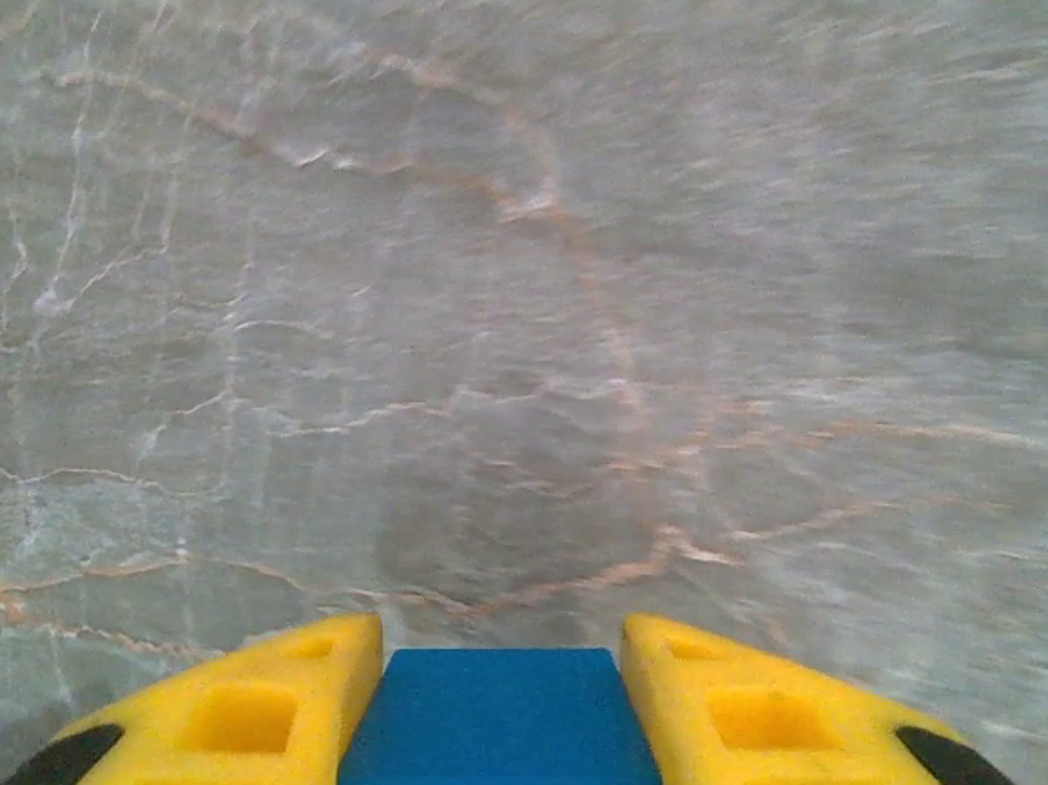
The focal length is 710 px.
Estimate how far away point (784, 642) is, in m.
0.126
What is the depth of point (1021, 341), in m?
0.128
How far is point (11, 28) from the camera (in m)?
0.136
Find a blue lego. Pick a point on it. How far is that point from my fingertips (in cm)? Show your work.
Where the fingertips would meet: at (507, 650), depth ~ 9.3 cm
Blue lego: at (474, 735), depth ~ 7.4 cm
Forward = object depth - fingertip depth = 7.4 - 9.3 = -1.9 cm
Right of the fingertips ~ -0.4 cm
Down from the fingertips ~ 0.2 cm
Total distance = sqrt(forward**2 + right**2 + down**2) = sqrt((-1.9)**2 + (-0.4)**2 + 0.2**2) = 2.0 cm
